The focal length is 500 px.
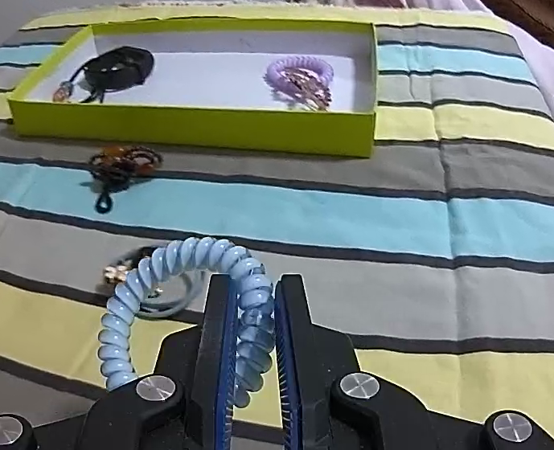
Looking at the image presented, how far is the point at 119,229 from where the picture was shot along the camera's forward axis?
0.28 meters

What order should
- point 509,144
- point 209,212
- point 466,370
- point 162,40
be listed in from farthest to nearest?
1. point 162,40
2. point 509,144
3. point 209,212
4. point 466,370

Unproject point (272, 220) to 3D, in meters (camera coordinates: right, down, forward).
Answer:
(-0.003, -0.002, 0.281)

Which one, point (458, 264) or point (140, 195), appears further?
point (140, 195)

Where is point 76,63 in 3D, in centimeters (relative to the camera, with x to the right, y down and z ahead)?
(-18.9, -15.0, 42.2)

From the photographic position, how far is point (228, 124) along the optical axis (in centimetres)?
31.3

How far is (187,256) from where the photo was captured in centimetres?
13.6

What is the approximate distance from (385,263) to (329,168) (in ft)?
0.27

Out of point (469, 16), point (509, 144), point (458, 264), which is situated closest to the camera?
point (458, 264)

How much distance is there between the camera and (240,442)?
19.0 centimetres

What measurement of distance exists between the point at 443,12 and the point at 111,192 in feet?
1.30

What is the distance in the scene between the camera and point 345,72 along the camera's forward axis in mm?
397

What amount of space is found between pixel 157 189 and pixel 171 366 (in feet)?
0.75

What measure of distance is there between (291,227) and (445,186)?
0.10m

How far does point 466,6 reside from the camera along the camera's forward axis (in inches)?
22.34

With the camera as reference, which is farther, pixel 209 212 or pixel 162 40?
pixel 162 40

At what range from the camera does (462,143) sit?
0.32 metres

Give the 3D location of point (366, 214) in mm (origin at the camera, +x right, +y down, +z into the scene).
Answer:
(51, -6, 281)

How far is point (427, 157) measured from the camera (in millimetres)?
310

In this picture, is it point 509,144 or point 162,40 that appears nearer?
point 509,144

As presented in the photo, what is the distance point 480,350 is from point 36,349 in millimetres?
213

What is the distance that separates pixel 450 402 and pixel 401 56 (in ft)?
1.04

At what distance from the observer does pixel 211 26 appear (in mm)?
424
